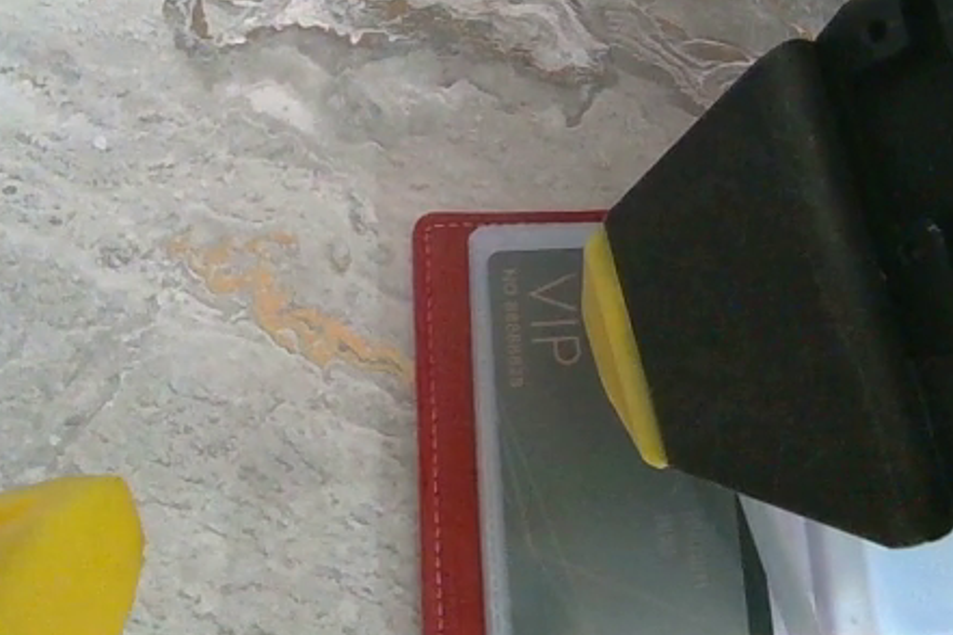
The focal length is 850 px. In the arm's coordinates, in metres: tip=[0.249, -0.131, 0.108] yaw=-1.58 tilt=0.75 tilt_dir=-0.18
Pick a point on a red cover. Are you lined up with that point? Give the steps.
Red cover: at (439, 236)
Where the gripper would land if it went straight down: (493, 494)
Gap right in the picture ≈ -0.014 m
Gap up in the picture ≈ 0.056 m
Picture right, in the arm's axes = (cos(yaw), sin(yaw)) = (cos(-1.58), sin(-1.58)) = (-0.009, -1.000)
Picture up, in the arm's axes = (-sin(yaw), cos(yaw)) = (1.000, -0.009)
Move = gap right × picture right + gap up × picture up = -0.014 × (-0.009, -1.000) + 0.056 × (1.000, -0.009) = (0.056, 0.013) m
Target = tip + move = (0.249, -0.131) + (0.056, 0.013) = (0.305, -0.118) m
Length of the move = √(0.056² + 0.013²) = 0.057 m
Lined up (within 0.02 m)? 0.057 ≥ 0.02, so no
